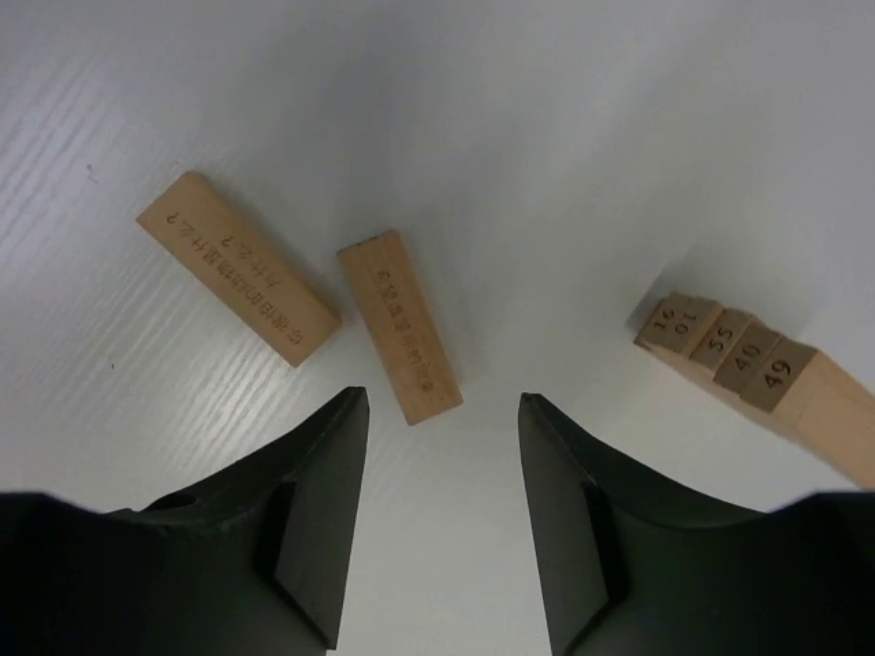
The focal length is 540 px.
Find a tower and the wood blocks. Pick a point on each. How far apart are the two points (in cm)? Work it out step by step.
Tower: pixel (745, 369), depth: about 17.6 cm
Wood blocks: pixel (399, 325), depth: about 20.5 cm
Gap across the image: about 11.7 cm
Depth gap = 20.5 - 17.6 = 2.9 cm
Straight-line distance = sqrt(gap across the image^2 + depth gap^2) = sqrt(11.7^2 + 2.9^2) = 12.1 cm
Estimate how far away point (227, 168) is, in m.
0.191
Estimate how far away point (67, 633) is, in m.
0.040
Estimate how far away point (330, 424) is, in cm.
12.0
